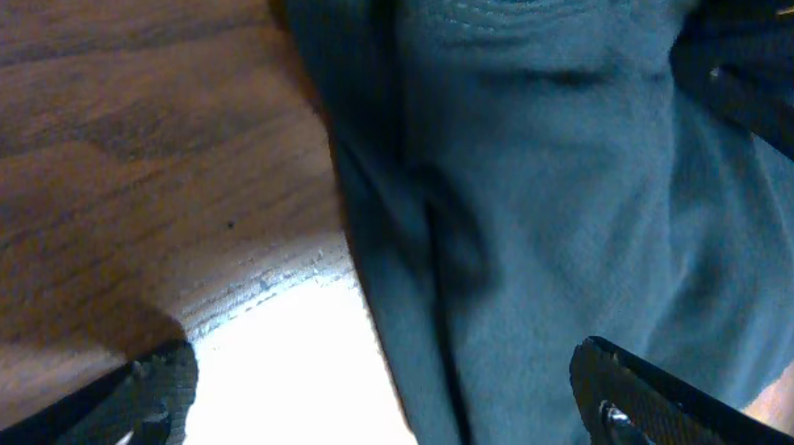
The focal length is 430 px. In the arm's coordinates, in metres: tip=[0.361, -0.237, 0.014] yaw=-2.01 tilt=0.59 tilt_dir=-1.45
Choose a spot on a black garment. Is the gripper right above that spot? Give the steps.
Black garment: pixel (571, 210)
Where the gripper would land: (339, 321)
Gap right in the picture: about 0.082 m
Gap up in the picture: about 0.026 m
Picture right, in the arm's axes = (cos(yaw), sin(yaw)) = (cos(-2.01), sin(-2.01)) = (-0.425, -0.905)
Picture up, in the arm's axes = (-sin(yaw), cos(yaw)) = (0.905, -0.425)
Move = gap right * picture right + gap up * picture up = 0.082 * (-0.425, -0.905) + 0.026 * (0.905, -0.425) = (-0.011, -0.085) m
Target = tip + move = (0.361, -0.237) + (-0.011, -0.085) = (0.350, -0.322) m
Length of the move = sqrt((-0.011)^2 + (-0.085)^2) = 0.086 m
Lined up (within 0.02 m)? 0.086 >= 0.02, so no
